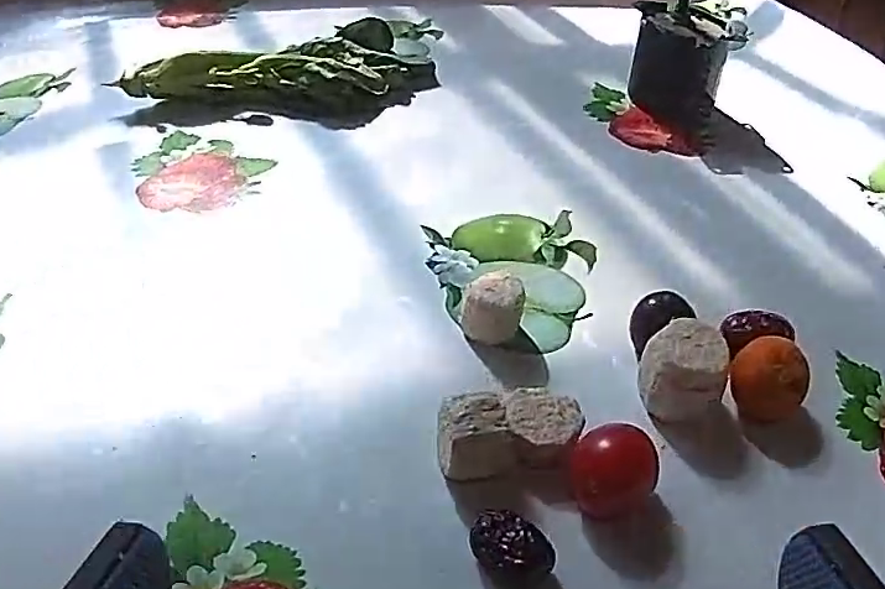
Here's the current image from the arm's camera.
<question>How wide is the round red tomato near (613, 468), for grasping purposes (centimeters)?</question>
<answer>2.8 cm</answer>
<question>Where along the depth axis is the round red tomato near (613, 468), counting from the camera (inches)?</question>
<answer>9.0 in</answer>
